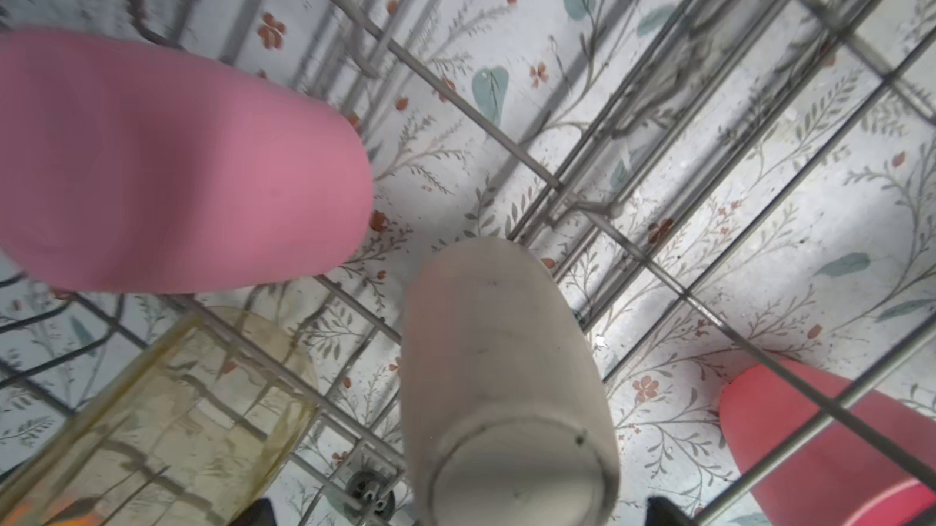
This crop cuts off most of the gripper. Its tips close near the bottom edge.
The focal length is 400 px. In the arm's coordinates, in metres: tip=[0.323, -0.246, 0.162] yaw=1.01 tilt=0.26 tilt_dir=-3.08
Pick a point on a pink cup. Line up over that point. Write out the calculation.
Pink cup: at (155, 173)
Spot straight below the gripper: (458, 510)
Offset right in the image ≈ -0.073 m
Offset up in the image ≈ 0.076 m
Image right, in the arm's axes = (cos(yaw), sin(yaw)) = (cos(1.01), sin(1.01)) = (0.532, 0.847)
Image up, in the arm's axes = (-sin(yaw), cos(yaw)) = (-0.847, 0.532)
Move = offset right * image right + offset up * image up = -0.073 * (0.532, 0.847) + 0.076 * (-0.847, 0.532) = (-0.103, -0.021) m
New position = tip + move = (0.323, -0.246) + (-0.103, -0.021) = (0.220, -0.267) m
Distance to move = sqrt((-0.103)^2 + (-0.021)^2) = 0.105 m
Lined up before moving (within 0.02 m)? 0.105 >= 0.02, so no
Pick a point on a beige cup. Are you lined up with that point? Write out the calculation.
Beige cup: at (512, 452)
Spot straight below the gripper: (458, 510)
Offset right in the image ≈ 0.012 m
Offset up in the image ≈ 0.016 m
Image right, in the arm's axes = (cos(yaw), sin(yaw)) = (cos(1.01), sin(1.01)) = (0.532, 0.847)
Image up, in the arm's axes = (-sin(yaw), cos(yaw)) = (-0.847, 0.532)
Move = offset right * image right + offset up * image up = 0.012 * (0.532, 0.847) + 0.016 * (-0.847, 0.532) = (-0.007, 0.019) m
New position = tip + move = (0.323, -0.246) + (-0.007, 0.019) = (0.316, -0.227) m
Distance to move = sqrt((-0.007)^2 + 0.019^2) = 0.02025 m
Lined up (within 0.02 m)? 0.02025 >= 0.02, so no
